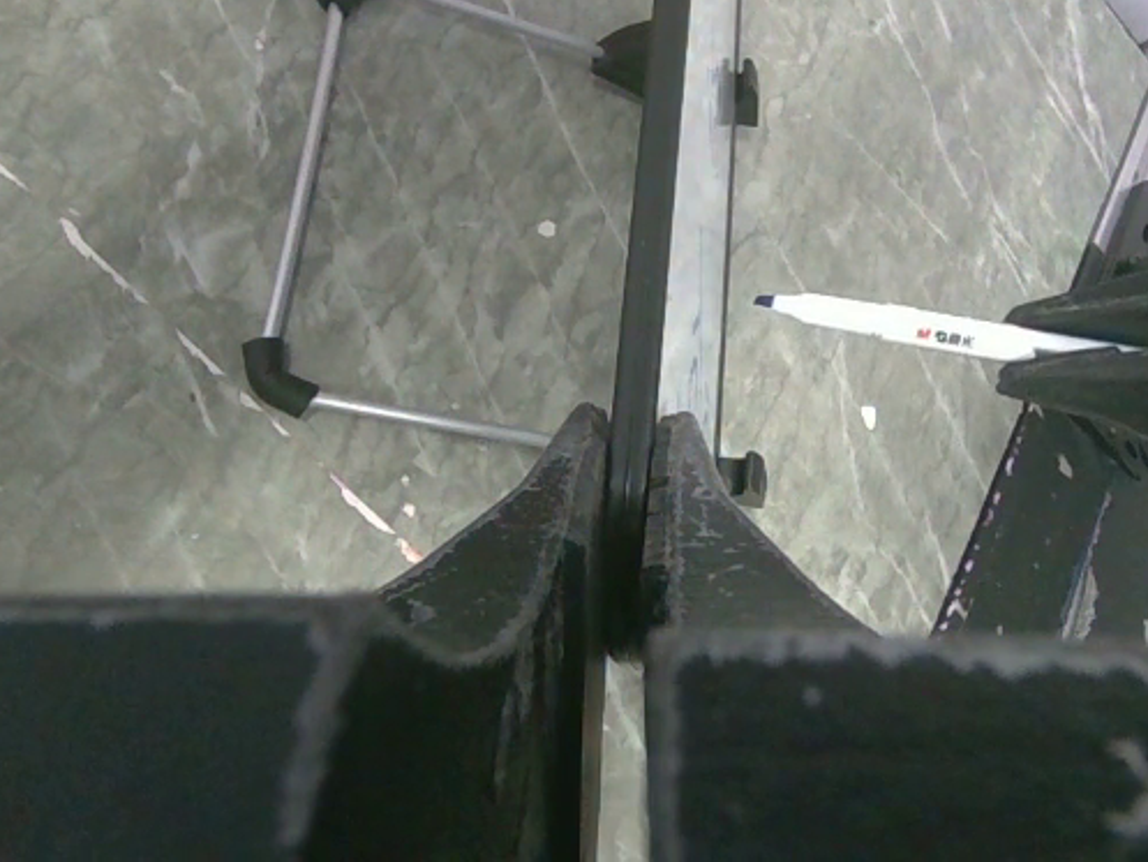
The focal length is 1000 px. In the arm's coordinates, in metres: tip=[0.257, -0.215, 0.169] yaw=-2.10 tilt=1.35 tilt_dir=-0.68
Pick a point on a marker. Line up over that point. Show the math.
Marker: at (902, 324)
Where the gripper would land: (325, 572)
Offset right in the image ≈ 0.103 m
Offset up in the image ≈ 0.057 m
Image right, in the arm's axes = (cos(yaw), sin(yaw)) = (cos(-2.10), sin(-2.10)) = (-0.505, -0.863)
Image up, in the arm's axes = (-sin(yaw), cos(yaw)) = (0.863, -0.505)
Move = offset right · image right + offset up · image up = 0.103 · (-0.505, -0.863) + 0.057 · (0.863, -0.505) = (-0.003, -0.118) m
Target = tip + move = (0.257, -0.215) + (-0.003, -0.118) = (0.254, -0.333) m
Length of the move = √((-0.003)² + (-0.118)²) = 0.118 m
Lined up before the move (within 0.02 m)? 0.118 ≥ 0.02, so no
